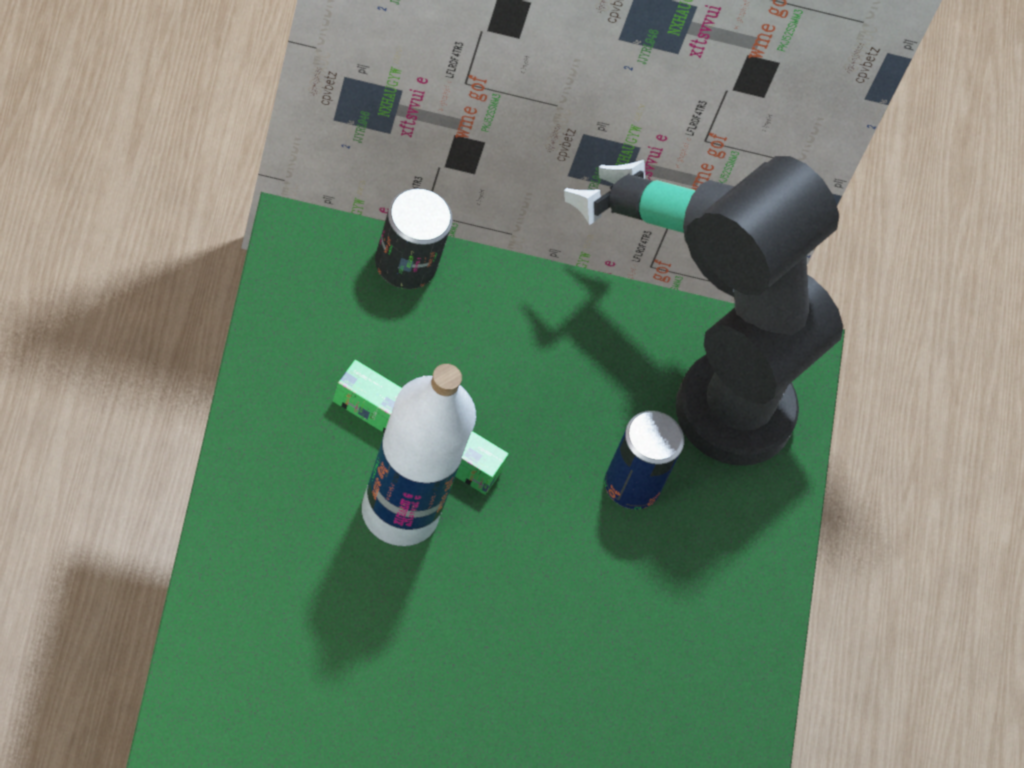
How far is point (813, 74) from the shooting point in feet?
13.454

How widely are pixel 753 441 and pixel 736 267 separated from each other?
30.9cm

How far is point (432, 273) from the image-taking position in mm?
3914

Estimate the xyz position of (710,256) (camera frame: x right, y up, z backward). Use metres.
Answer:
(0.215, 0.138, -3.654)

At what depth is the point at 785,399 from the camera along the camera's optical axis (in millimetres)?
3906

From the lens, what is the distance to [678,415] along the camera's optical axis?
3899mm

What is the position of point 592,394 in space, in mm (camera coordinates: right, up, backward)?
(93, -12, -3902)

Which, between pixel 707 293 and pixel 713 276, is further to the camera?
pixel 707 293

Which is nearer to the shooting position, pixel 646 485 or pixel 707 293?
pixel 646 485

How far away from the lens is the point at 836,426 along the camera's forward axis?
468.0 cm

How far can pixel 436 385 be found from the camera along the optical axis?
351.2cm

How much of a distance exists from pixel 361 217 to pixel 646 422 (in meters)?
0.453

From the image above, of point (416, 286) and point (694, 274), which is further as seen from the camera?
point (694, 274)

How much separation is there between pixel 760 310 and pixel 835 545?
96.6 centimetres

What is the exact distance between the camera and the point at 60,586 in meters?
4.344

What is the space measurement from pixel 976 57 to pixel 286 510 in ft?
5.618

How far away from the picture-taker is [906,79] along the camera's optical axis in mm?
4994
